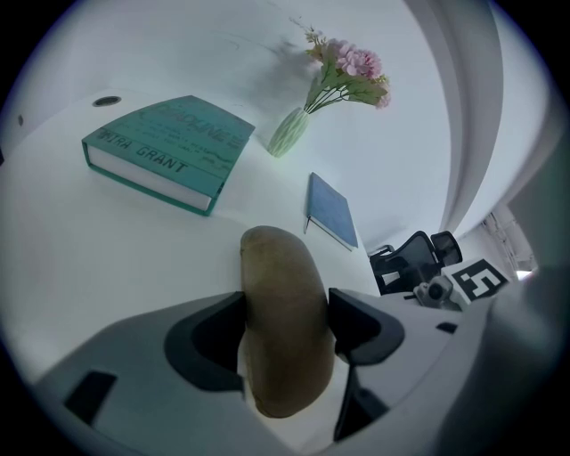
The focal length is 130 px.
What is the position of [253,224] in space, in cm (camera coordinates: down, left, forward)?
(-0.3, 4.1, 16.4)

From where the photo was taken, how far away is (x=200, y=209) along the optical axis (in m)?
0.127

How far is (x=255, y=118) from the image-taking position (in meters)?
0.271

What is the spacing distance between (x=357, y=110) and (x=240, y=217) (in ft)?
1.293

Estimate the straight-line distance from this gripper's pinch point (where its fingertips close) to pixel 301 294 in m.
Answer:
0.015

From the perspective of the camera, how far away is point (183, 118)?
5.11 inches

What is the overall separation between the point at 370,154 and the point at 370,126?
102 millimetres

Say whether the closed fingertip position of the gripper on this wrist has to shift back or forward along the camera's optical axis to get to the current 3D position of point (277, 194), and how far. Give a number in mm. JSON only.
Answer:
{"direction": "forward", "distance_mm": 118}

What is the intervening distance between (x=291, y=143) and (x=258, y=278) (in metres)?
0.292

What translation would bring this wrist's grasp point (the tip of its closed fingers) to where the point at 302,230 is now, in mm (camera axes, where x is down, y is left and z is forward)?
(-49, -19, 108)

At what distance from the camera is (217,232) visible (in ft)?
0.427

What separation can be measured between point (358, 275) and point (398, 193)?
57.9cm

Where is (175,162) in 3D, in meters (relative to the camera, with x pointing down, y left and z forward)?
(-0.061, 0.103, 0.097)

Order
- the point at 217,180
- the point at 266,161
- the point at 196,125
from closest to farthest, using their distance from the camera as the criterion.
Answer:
the point at 217,180, the point at 196,125, the point at 266,161

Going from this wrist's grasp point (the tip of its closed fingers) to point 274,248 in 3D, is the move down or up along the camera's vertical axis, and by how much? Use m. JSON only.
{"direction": "up", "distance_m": 0.036}

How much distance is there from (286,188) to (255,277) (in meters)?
0.195

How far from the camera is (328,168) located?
42.1 cm

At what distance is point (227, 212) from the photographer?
0.490 ft

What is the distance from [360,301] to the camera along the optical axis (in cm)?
8.0

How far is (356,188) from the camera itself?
50.7cm

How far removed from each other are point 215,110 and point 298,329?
0.350 metres

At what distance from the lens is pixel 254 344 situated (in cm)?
8.3

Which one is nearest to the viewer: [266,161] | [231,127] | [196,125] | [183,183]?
[183,183]

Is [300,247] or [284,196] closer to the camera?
[300,247]

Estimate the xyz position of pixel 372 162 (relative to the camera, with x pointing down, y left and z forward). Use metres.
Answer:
(-0.231, -0.308, 0.402)

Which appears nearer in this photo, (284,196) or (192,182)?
(192,182)

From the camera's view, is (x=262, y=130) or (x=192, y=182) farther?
(x=262, y=130)
